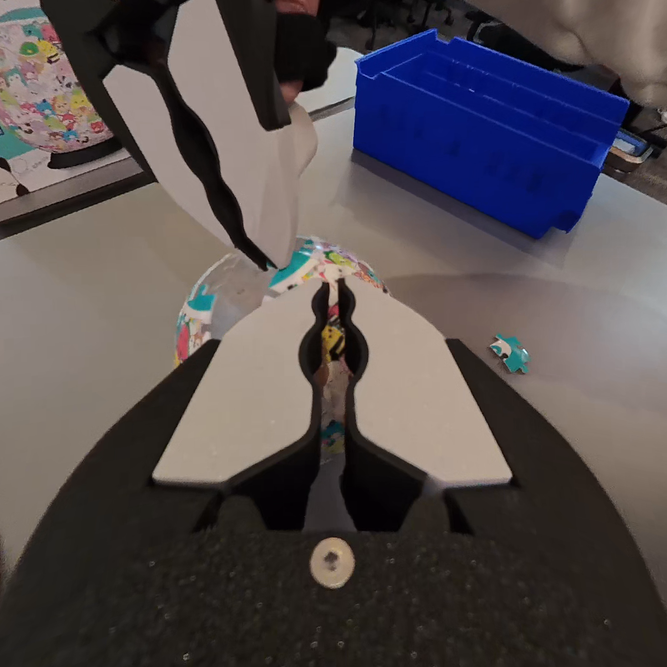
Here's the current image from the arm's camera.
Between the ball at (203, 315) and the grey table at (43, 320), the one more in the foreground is the ball.
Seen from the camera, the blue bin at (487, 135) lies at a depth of 36cm.
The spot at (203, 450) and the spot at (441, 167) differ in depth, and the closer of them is the spot at (203, 450).
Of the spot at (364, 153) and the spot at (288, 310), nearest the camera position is the spot at (288, 310).
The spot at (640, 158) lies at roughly 122cm from the camera.
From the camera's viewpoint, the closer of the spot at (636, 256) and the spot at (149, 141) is the spot at (149, 141).
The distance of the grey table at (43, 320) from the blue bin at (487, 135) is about 43cm.
